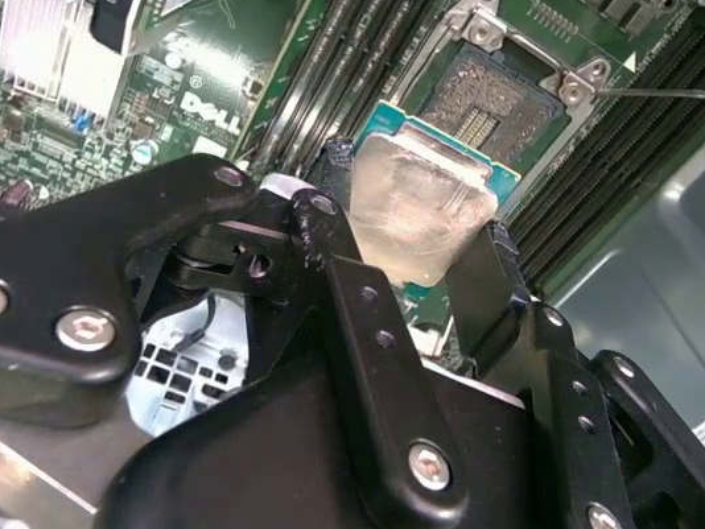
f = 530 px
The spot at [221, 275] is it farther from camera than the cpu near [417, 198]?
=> No
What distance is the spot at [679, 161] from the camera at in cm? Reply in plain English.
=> The distance between the lens and the spot at [679, 161] is 22.4 centimetres.
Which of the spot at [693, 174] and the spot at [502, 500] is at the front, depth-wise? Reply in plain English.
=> Depth-wise, of the spot at [693, 174] and the spot at [502, 500], the nearer is the spot at [502, 500].
